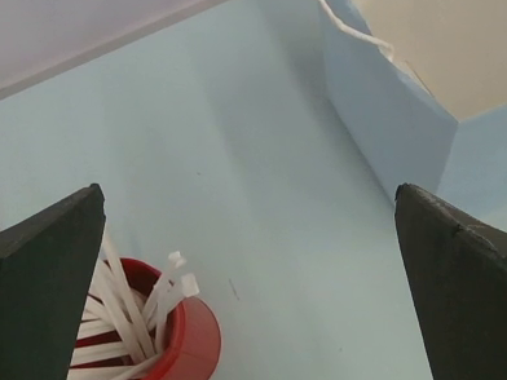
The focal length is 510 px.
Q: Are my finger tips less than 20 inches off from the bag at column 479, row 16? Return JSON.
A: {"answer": true}
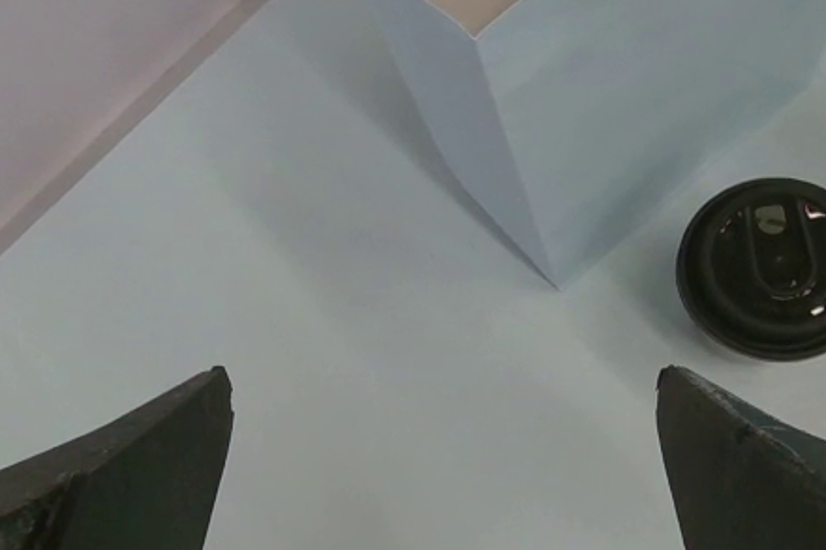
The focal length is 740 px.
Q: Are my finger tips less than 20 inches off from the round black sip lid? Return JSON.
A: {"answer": true}
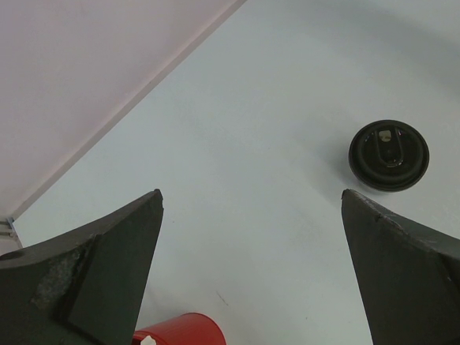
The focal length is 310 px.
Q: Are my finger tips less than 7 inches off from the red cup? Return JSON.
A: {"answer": false}
